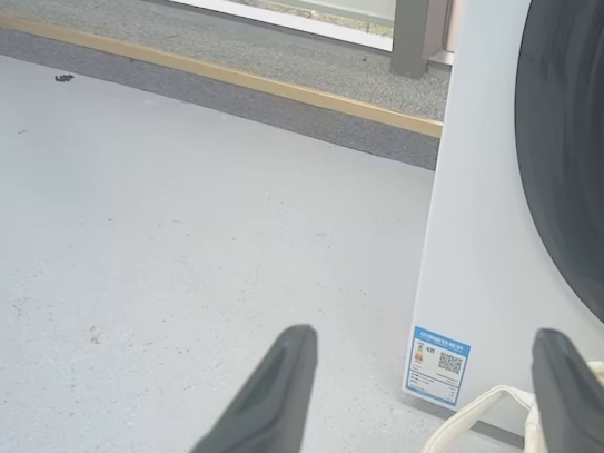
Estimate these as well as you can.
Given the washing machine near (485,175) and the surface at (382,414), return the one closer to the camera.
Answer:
washing machine near (485,175)
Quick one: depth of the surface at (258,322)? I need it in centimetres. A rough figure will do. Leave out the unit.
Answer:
88
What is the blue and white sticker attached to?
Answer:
The front of the white appliance
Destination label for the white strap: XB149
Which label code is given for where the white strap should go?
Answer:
XB149
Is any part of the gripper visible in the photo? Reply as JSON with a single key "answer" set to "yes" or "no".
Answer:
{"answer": "yes"}
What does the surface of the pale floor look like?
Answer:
It is mostly smooth, with small dark specks and marks scattered over it.
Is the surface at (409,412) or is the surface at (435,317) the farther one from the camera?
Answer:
surface at (409,412)
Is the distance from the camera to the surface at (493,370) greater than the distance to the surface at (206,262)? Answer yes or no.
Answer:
no
